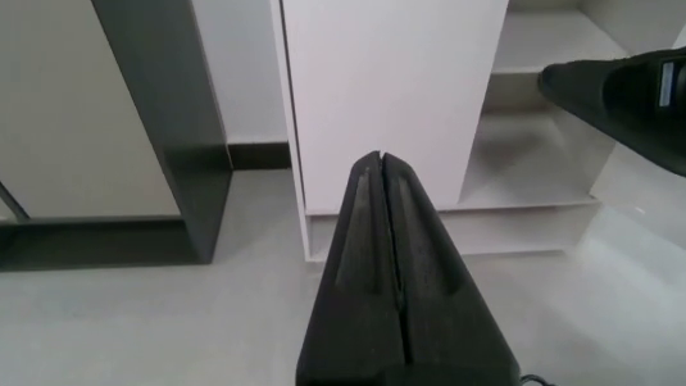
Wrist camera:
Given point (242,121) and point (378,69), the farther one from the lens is point (242,121).
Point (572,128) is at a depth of 28.1 in.
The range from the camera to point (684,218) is 22.4 in.
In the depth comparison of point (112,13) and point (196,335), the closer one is point (112,13).
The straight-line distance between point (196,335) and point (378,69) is 19.2 in.
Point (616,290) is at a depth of 27.9 in.
